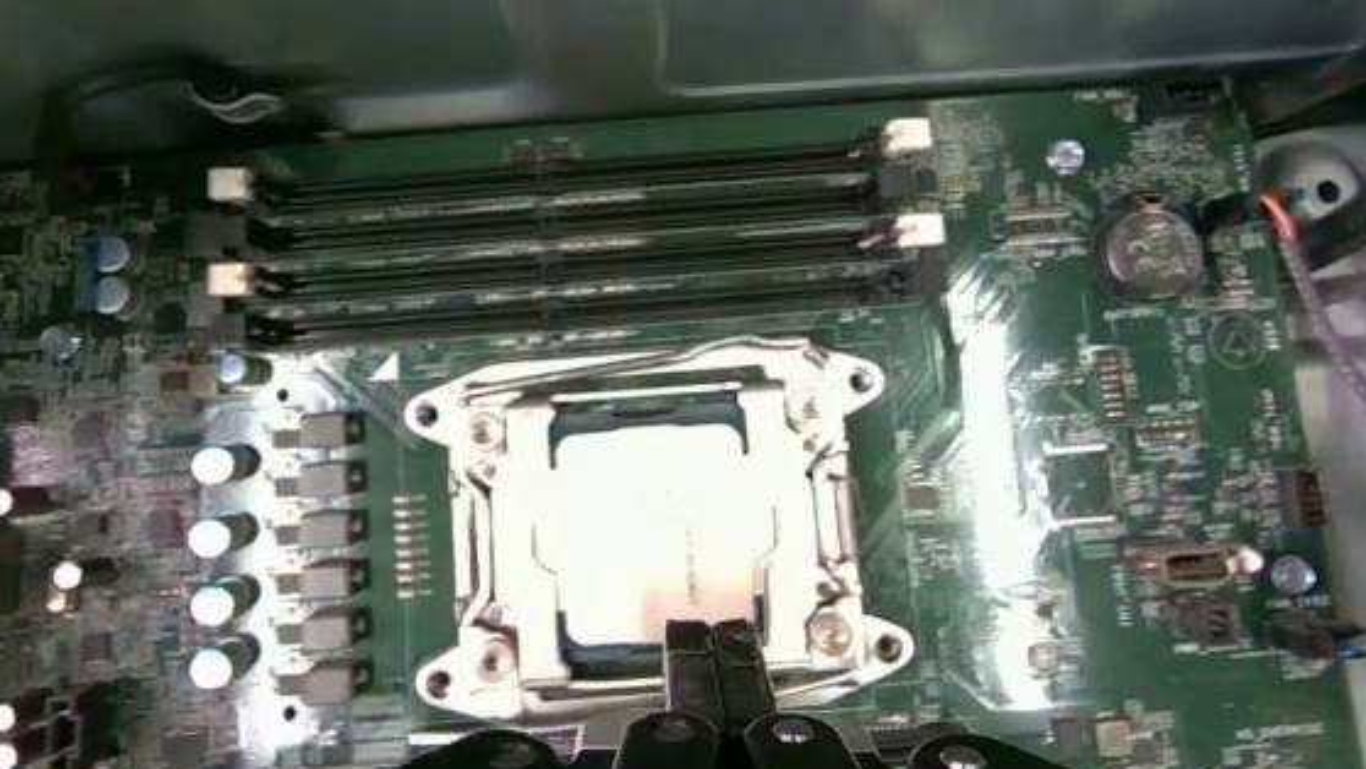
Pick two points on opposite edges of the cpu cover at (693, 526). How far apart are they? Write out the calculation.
Real span ≈ 8.4 cm
Edges: (454, 552), (853, 509)
Span in the image = sqrt((853 - 454)^2 + (552 - 509)^2) = 401 px
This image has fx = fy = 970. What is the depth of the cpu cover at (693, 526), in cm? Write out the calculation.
Depth = focal length * real span / span in the image = 970 * 8.4 / 401 = 20.3 cm
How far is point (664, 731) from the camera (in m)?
0.107
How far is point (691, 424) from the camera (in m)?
0.203
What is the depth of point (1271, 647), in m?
0.202
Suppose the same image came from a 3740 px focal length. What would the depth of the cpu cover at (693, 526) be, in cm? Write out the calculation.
Depth = focal length * real span / span in the image = 3740 * 8.4 / 401 = 78.3 cm
